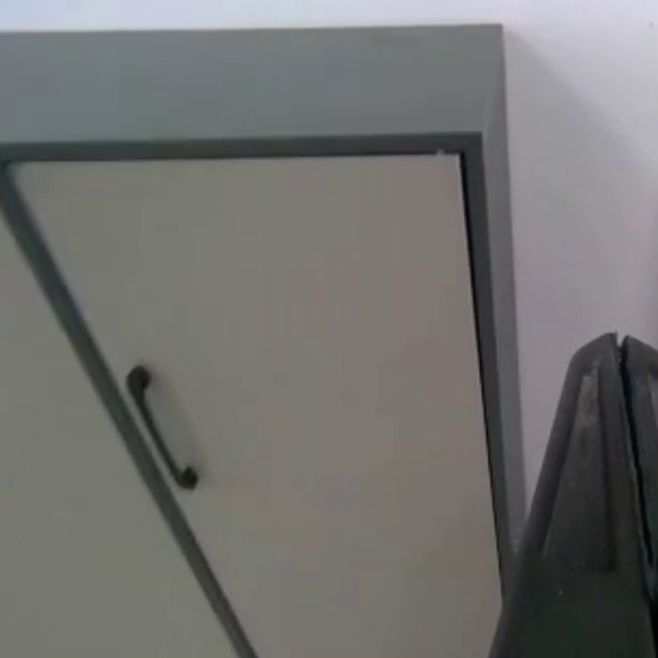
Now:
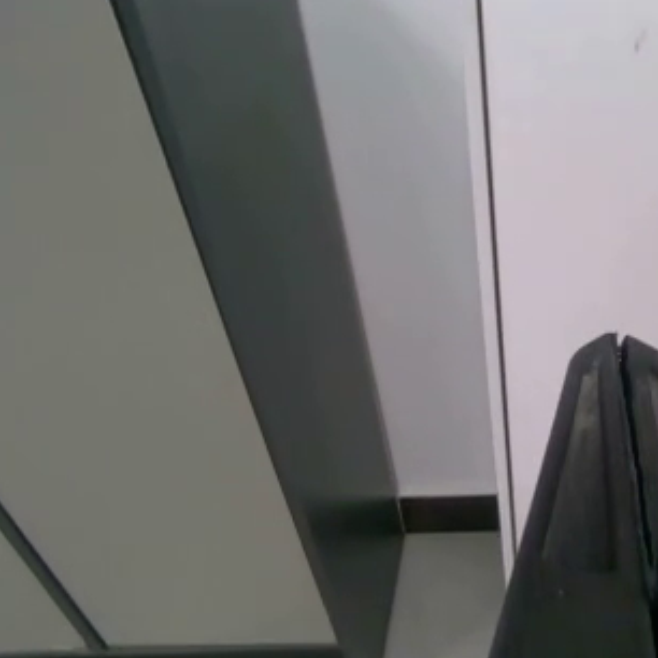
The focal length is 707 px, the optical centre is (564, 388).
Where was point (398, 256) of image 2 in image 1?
[567, 334]
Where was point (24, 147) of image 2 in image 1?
[340, 298]
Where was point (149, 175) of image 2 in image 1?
[452, 320]
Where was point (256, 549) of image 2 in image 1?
[460, 636]
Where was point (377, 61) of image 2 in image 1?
[575, 155]
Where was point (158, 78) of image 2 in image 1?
[484, 238]
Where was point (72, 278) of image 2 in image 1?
[351, 408]
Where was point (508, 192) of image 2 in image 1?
out of view
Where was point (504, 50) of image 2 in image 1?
out of view
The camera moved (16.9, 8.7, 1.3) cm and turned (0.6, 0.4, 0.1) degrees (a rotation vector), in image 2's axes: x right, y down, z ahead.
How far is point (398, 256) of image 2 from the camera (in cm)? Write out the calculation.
Same point in image 1: (567, 334)
Lens distortion: small
With the camera's turn undone = (567, 334) rotated by (-0.6, -0.4, -0.1) degrees = (562, 341)
Shift in x = 562 − 398 = 164 px
Pixels from centre = 562 − 564 = -2 px
Depth = (focal length × move right − pixels from centre × move ahead) / shift = (707 × 16.9 − (-2) × 1.3) / 164 = (11948.3 − (-2.6)) / 164 = 11950.9 / 164 = 72.9 cm
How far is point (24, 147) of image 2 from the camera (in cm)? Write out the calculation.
Same point in image 1: (340, 298)
Lens distortion: small
With the camera's turn undone = (340, 298) rotated by (-0.6, -0.4, -0.1) degrees = (335, 306)
Shift in x = 335 − 24 = 311 px
Pixels from centre = 335 − 564 = -229 px
Depth = (focal length × move right − pixels from centre × move ahead) / shift = (707 × 16.9 − (-229) × 1.3) / 311 = (11948.3 − (-297.7)) / 311 = 12246 / 311 = 39.4 cm
